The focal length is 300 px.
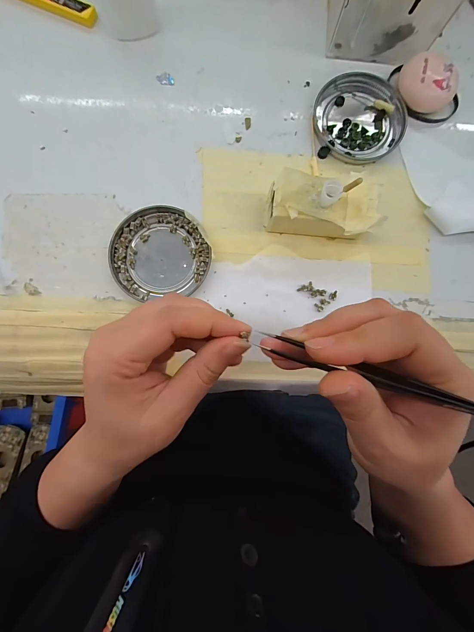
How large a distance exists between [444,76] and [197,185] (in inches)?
8.77

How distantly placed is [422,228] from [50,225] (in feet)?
1.032

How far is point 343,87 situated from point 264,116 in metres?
0.076

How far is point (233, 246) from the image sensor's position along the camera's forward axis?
25.4 cm

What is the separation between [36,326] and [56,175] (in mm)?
130

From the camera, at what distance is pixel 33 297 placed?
0.246 meters

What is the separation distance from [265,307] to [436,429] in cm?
14.2

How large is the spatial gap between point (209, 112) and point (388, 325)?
245 millimetres

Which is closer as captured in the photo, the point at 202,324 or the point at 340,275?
the point at 202,324

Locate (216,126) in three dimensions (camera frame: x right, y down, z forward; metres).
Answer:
(-0.018, -0.165, 0.265)

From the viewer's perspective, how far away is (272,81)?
272 mm

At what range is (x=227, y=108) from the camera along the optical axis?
26.8 centimetres

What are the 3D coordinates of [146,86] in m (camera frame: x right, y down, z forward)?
(-0.080, -0.202, 0.267)

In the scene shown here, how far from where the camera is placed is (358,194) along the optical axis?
227 millimetres

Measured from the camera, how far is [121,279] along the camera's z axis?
0.244m

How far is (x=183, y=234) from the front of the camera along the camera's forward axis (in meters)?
0.253

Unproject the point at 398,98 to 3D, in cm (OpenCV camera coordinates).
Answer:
(14.1, -19.0, 26.5)

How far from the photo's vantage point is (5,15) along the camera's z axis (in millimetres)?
273

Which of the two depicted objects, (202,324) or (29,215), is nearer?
(202,324)

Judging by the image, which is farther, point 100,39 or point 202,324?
point 100,39

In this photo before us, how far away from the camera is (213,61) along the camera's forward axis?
0.271 m
